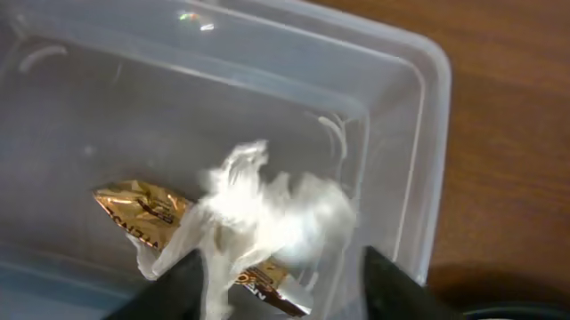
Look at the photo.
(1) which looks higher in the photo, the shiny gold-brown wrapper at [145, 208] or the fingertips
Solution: The shiny gold-brown wrapper at [145, 208]
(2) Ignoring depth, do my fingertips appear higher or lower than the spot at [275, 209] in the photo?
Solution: Lower
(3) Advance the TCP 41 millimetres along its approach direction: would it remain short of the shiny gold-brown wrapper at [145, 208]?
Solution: Yes
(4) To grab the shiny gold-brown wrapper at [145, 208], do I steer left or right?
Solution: Left
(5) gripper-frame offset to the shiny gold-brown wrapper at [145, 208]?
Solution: 97 millimetres left, 46 millimetres down, 95 millimetres forward
